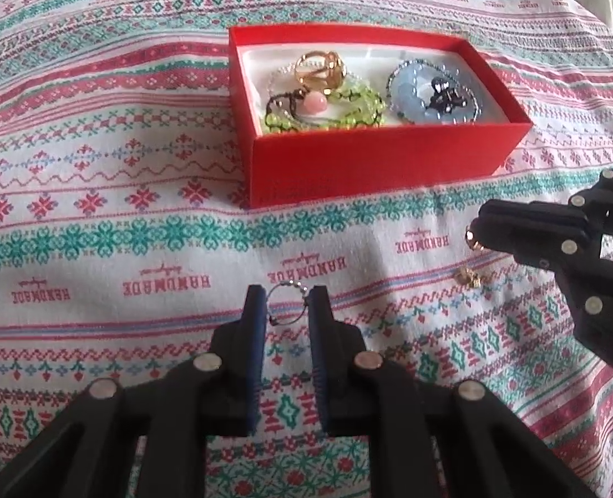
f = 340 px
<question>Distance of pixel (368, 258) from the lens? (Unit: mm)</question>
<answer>173 mm</answer>
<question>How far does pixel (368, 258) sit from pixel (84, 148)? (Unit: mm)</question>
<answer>167 mm</answer>
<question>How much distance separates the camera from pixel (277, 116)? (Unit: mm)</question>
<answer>156 mm</answer>
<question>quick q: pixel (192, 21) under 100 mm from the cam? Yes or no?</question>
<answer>no</answer>
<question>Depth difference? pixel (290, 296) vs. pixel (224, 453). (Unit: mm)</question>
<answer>41 mm</answer>
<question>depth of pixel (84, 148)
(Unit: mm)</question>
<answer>155 mm</answer>
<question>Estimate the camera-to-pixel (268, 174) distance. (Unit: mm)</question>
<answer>152 mm</answer>
